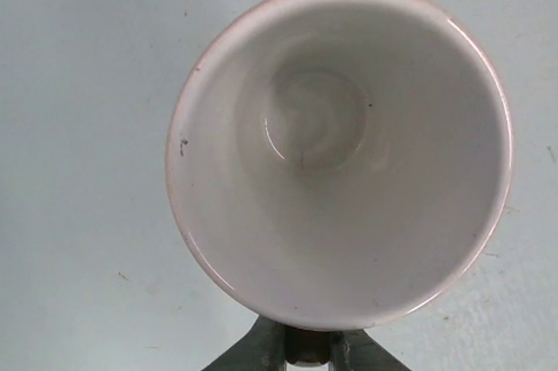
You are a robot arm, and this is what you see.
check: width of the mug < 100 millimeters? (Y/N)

Y.

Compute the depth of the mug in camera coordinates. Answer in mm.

Approx. 165 millimeters.

